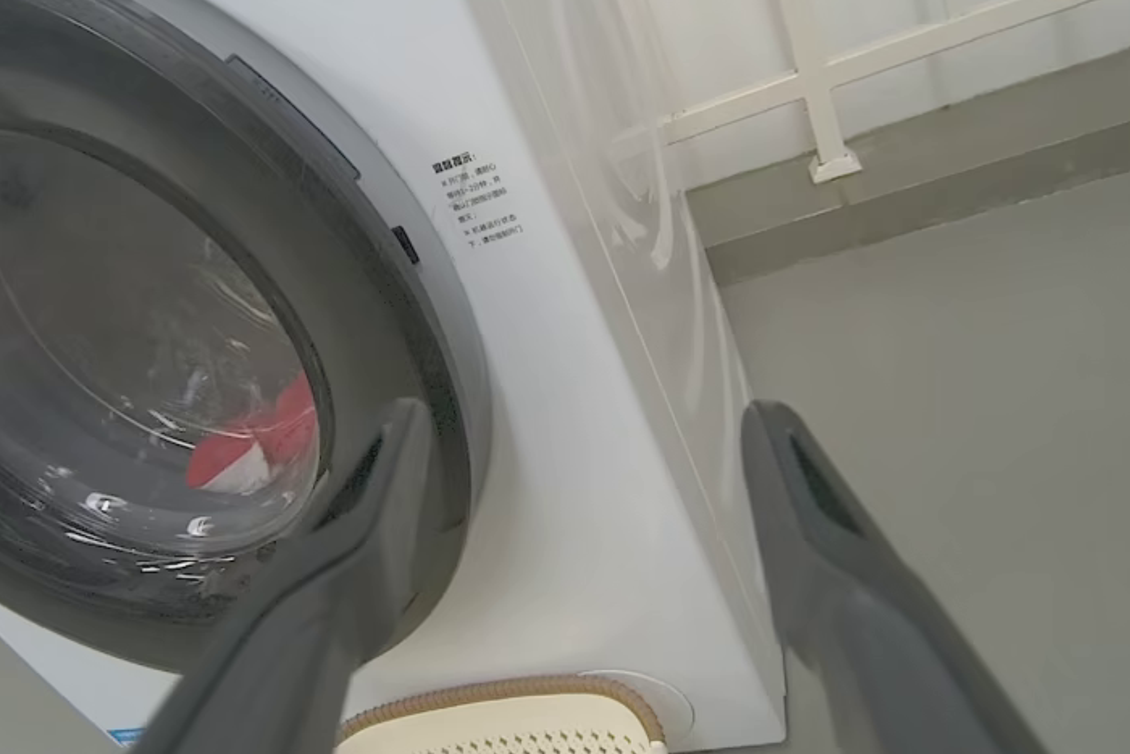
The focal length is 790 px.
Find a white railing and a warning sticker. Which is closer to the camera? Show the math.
White railing: at (822, 71), depth: about 118.5 cm
Warning sticker: at (470, 180), depth: about 37.3 cm
Comparison: 37.3 < 118.5
Answer: warning sticker
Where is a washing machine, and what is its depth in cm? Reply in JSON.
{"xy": [89, 67], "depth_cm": 32.0}
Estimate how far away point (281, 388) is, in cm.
57.4
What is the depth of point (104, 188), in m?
0.468
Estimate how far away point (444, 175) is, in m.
0.374
